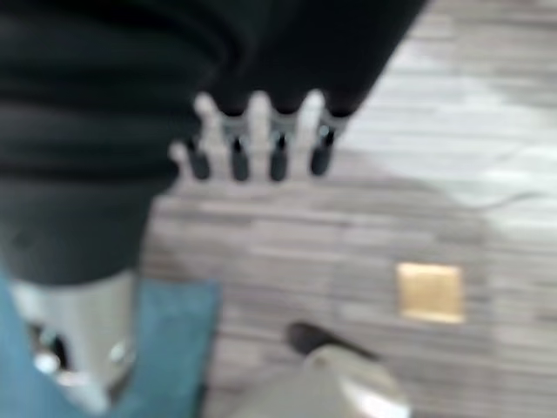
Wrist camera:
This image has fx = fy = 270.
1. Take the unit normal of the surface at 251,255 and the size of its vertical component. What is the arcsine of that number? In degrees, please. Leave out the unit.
90
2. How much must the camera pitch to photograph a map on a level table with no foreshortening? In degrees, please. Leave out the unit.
17
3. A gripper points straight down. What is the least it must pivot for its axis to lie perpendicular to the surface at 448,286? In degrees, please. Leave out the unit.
0
